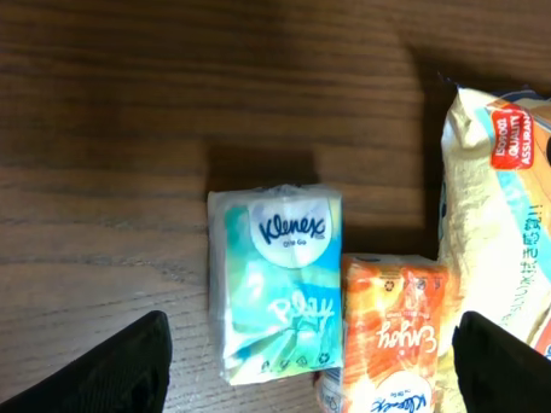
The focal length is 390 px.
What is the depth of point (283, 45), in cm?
17.3
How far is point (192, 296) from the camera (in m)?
0.166
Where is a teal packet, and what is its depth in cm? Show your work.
Location: (276, 225)
Endpoints: (274, 187), (276, 378)
Size in pixels = sqrt((276 - 274)^2 + (378 - 187)^2) = 191 px
Real size: about 7.3 cm
Distance from the camera = focal length * real size / size in pixels = 390 * 7.3 / 191 = 14.9 cm
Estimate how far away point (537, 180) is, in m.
0.164
